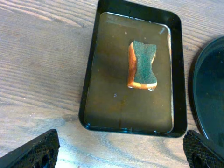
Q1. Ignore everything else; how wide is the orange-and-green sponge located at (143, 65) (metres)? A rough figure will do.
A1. Close to 0.05 metres.

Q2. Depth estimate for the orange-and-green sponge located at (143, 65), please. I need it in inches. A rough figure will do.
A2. That's 11 inches.

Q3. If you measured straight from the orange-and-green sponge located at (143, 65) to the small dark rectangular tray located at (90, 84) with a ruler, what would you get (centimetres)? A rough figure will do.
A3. Approximately 11 centimetres.

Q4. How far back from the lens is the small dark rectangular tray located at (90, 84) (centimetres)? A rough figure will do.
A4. Depth: 29 centimetres.

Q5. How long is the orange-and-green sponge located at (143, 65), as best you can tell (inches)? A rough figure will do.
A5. around 4 inches

